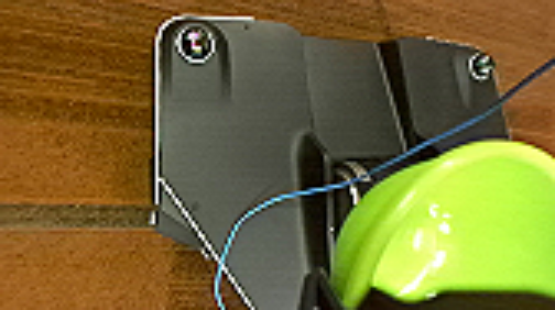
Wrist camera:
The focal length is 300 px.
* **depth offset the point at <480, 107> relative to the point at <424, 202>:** 427 millimetres
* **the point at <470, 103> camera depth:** 570 millimetres
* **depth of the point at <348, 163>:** 396 millimetres
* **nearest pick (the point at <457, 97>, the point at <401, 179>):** The point at <401, 179>
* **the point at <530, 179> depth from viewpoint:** 130 millimetres
